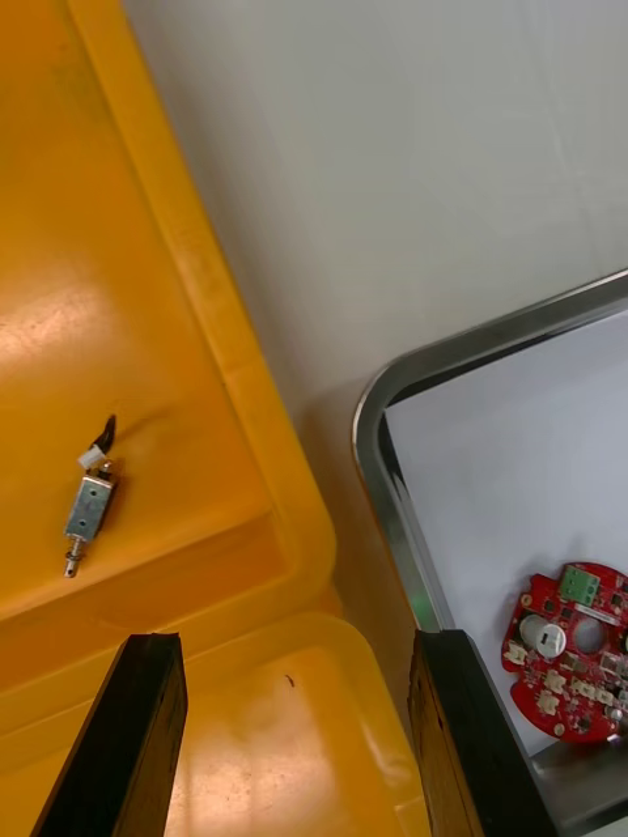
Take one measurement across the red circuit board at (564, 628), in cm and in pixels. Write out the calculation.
Actual span ~ 8.9 cm
Opposite edges: (564, 566), (564, 739)
Apparent span = 739 - 566 = 173 px
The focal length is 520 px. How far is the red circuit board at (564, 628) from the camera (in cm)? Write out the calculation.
Depth = focal length * actual span / apparent span = 520 * 8.9 / 173 = 26.8 cm
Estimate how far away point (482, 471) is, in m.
0.262
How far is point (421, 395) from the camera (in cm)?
25.5
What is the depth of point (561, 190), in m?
0.254
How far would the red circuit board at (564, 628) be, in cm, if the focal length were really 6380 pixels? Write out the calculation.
Depth = focal length * actual span / apparent span = 6380 * 8.9 / 173 = 328.2 cm
